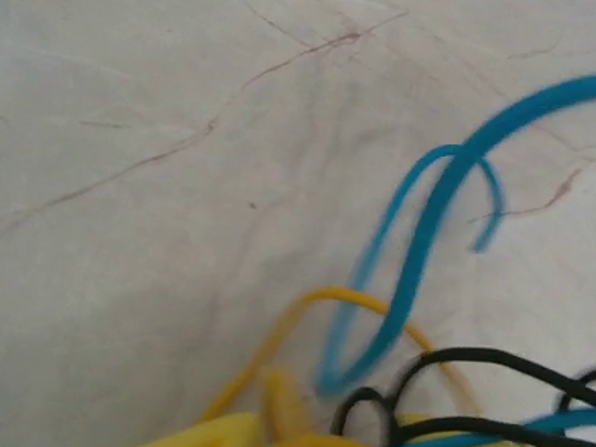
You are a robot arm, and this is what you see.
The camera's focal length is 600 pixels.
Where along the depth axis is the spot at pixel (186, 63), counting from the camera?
11.1 centimetres
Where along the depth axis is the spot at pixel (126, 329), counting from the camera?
9.7 centimetres
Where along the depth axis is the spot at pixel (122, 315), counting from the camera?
9.7 centimetres
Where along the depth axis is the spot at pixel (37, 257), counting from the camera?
9.7 centimetres
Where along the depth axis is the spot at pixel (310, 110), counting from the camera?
11.4 centimetres
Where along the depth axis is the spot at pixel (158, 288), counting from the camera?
10.0 centimetres
